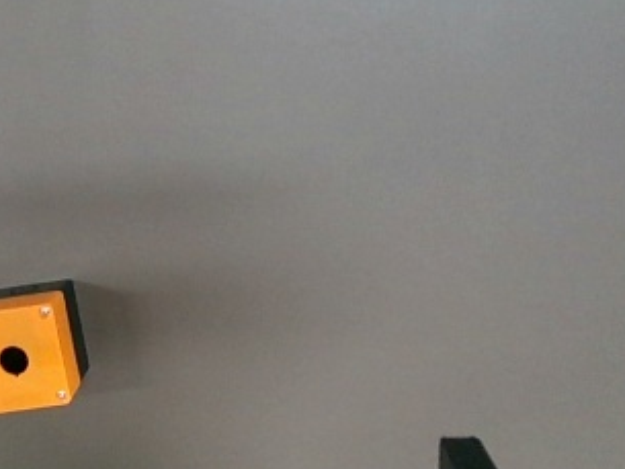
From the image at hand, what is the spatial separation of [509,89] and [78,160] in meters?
0.334

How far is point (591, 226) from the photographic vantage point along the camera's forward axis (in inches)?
24.98

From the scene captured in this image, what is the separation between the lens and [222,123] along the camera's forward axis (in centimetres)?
60.0

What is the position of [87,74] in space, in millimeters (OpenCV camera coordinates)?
(-172, -122, 586)

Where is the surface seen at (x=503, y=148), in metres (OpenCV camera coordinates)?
(0.145, -0.067, 0.616)

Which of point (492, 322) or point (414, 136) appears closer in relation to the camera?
point (414, 136)

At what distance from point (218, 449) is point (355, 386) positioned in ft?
0.410

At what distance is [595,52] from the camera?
60.2cm

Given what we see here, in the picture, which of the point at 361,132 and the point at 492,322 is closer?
the point at 361,132

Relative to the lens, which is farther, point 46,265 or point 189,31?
point 46,265

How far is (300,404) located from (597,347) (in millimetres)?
242

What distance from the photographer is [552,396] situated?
668mm

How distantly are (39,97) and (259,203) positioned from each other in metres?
0.187

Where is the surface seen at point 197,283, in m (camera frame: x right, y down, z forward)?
(-0.091, 0.038, 0.630)

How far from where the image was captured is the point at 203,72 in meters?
0.590

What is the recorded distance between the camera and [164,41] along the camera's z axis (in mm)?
583

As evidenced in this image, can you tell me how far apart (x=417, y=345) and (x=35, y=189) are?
0.326 metres

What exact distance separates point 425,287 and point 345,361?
0.088m

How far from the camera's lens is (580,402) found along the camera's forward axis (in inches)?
26.40

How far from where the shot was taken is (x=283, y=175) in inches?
24.11

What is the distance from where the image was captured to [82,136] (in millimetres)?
597
